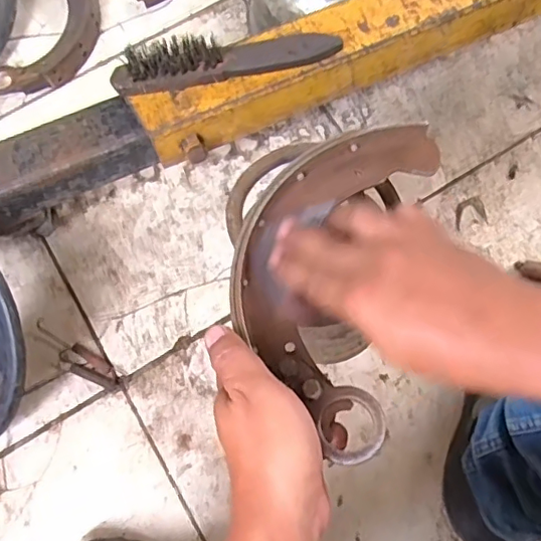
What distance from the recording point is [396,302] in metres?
0.297

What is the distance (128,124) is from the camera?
583mm

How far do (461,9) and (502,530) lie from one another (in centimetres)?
52.0

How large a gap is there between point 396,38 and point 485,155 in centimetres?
22.1

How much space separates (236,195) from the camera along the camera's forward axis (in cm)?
42.4

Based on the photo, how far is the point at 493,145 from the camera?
0.742 metres

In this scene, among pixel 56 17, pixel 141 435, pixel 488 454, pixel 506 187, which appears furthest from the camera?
pixel 56 17

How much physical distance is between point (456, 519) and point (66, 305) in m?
0.503

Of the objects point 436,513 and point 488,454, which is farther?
point 436,513

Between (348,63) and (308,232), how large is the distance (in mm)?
312

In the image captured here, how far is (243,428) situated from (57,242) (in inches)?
20.16

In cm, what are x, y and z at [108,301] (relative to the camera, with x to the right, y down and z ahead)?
(-19.9, 3.8, 70.1)

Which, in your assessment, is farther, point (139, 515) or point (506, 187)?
point (506, 187)

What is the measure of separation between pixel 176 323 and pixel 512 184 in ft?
1.503

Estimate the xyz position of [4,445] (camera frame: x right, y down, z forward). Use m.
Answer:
(-0.308, 0.203, 0.664)

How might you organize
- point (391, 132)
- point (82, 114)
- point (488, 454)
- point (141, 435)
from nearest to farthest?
point (391, 132) → point (488, 454) → point (82, 114) → point (141, 435)

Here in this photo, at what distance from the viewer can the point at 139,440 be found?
657 mm

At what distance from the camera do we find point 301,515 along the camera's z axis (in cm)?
27.5

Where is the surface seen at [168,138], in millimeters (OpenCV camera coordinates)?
(-105, -136, 588)

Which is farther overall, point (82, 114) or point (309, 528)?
point (82, 114)

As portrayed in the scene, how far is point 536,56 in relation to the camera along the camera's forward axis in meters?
0.777

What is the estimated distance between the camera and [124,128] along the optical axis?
1.906 feet

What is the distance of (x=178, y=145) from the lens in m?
0.600
